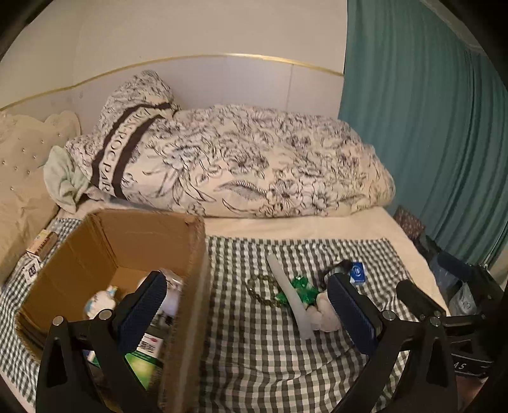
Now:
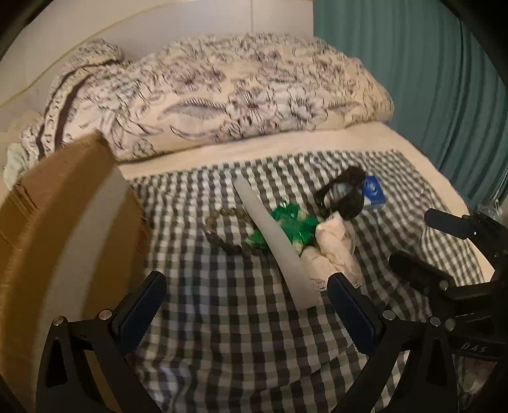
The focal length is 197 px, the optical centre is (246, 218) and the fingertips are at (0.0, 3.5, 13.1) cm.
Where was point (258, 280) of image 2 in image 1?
[279, 321]
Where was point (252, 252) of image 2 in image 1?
[277, 305]
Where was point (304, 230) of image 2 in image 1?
[309, 295]
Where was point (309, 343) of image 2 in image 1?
[306, 358]
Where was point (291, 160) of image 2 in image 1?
[307, 245]
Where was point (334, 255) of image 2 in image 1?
[325, 311]
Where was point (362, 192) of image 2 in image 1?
[350, 274]
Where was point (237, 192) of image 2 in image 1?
[268, 263]
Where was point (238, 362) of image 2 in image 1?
[266, 365]
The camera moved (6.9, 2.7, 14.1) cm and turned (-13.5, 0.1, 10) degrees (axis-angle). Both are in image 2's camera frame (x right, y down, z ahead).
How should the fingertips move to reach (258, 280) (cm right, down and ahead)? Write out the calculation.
In image 1: (279, 321)
Lens distortion: too large to triangulate
Estimated depth ~ 19.8 cm
Right of the camera ~ 1.3 cm
Down from the camera ~ 6.5 cm
From the fingertips = (right, down, depth) - fingertips = (1.3, 6.5, 19.8) - (0.0, 3.5, 13.1) = (1.3, 3.0, 6.7) cm
Between the fingers? no
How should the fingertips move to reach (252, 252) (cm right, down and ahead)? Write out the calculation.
In image 1: (277, 305)
Lens distortion: too large to triangulate
Estimated depth ~ 22.1 cm
Right of the camera ~ 0.8 cm
Down from the camera ~ 3.9 cm
From the fingertips = (right, down, depth) - fingertips = (0.8, 3.9, 22.1) - (0.0, 3.5, 13.1) = (0.8, 0.4, 9.0) cm
Between the fingers? no
